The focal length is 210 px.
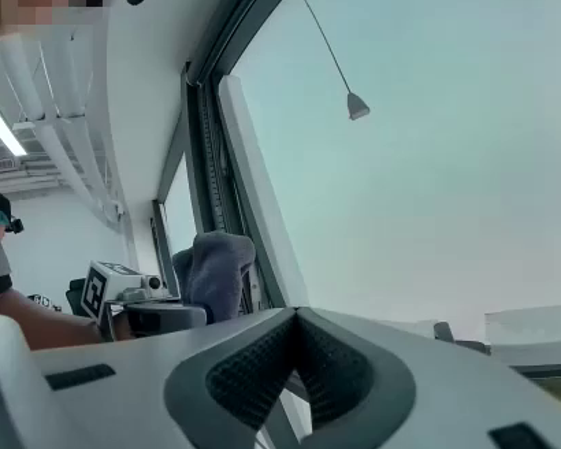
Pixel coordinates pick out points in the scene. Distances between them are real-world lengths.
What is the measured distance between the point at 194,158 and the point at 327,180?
0.354m

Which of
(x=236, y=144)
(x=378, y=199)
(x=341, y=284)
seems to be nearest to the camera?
(x=378, y=199)

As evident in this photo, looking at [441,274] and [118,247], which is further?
[118,247]

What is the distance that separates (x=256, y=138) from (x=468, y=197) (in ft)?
1.569

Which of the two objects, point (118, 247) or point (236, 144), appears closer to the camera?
point (236, 144)

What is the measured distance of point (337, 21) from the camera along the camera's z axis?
0.279 meters

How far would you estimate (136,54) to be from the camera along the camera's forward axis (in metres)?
0.428

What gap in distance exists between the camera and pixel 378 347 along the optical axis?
0.065 metres

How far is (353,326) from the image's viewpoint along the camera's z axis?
8.2 centimetres

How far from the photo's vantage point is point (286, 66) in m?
0.395

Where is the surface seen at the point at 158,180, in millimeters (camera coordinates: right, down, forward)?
(-881, -306, 1370)

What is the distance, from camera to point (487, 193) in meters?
0.197

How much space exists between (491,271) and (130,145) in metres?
1.311

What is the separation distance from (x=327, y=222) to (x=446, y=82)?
319mm

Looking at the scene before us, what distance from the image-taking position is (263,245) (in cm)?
53.4

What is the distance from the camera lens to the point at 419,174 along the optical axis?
0.264 m

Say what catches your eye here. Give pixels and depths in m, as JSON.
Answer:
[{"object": "cloth", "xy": [218, 267], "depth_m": 0.203}]

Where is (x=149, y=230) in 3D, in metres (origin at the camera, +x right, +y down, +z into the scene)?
(-1.499, 0.083, 2.208)
